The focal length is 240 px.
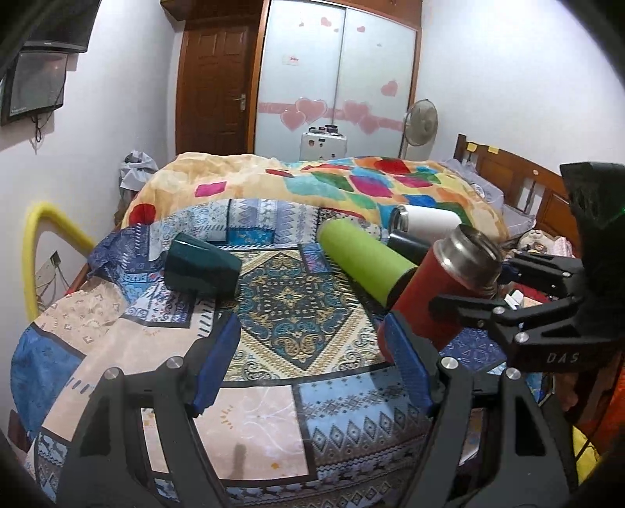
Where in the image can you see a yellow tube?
[30, 242]

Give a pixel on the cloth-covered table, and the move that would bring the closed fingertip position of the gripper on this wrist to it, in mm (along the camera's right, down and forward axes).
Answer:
(273, 390), offset (-36, 88, 54)

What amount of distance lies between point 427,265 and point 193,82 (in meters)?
2.95

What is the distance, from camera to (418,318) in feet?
0.51

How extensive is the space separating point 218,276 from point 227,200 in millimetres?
364

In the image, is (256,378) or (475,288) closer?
(475,288)

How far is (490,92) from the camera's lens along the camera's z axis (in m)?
1.05

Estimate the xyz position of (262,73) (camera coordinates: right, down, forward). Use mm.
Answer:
(-449, -1554, 1640)

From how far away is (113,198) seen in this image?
3.992 feet

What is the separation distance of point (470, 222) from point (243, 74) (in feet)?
8.45

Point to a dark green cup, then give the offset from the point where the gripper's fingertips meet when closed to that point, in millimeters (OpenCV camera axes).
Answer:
(201, 270), offset (-125, -14, 116)

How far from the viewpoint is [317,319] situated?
270 millimetres

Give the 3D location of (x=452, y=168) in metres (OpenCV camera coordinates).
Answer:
(0.862, -0.520, 1.253)

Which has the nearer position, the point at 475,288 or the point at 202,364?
the point at 202,364

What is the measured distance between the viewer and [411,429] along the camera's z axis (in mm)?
154

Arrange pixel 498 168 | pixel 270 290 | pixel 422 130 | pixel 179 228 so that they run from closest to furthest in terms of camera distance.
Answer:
pixel 270 290
pixel 179 228
pixel 498 168
pixel 422 130

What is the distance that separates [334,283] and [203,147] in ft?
8.95

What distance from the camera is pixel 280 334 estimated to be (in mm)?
246

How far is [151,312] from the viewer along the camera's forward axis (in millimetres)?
237

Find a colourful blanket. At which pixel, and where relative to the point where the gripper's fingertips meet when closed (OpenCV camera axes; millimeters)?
[351, 187], offset (134, -261, 688)

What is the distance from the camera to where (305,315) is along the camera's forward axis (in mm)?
274

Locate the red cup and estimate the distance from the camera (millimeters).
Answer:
(424, 286), 151 millimeters
